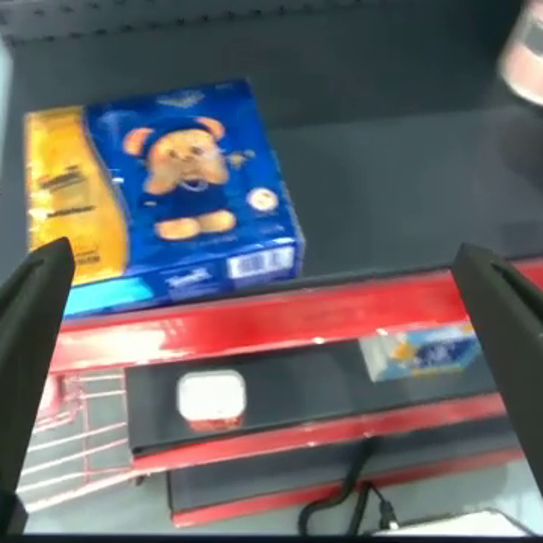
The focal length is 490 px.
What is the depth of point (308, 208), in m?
0.344
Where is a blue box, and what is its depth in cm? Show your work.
Location: (156, 183)
Opposite edges: (31, 219), (281, 179)
Span in pixels = sqrt((281 - 31)^2 + (219 - 179)^2) = 253 px
Actual span: about 15.2 cm
Distance = focal length * actual span / span in pixels = 490 * 15.2 / 253 = 29.4 cm
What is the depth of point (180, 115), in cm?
32.4
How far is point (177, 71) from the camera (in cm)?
41.4
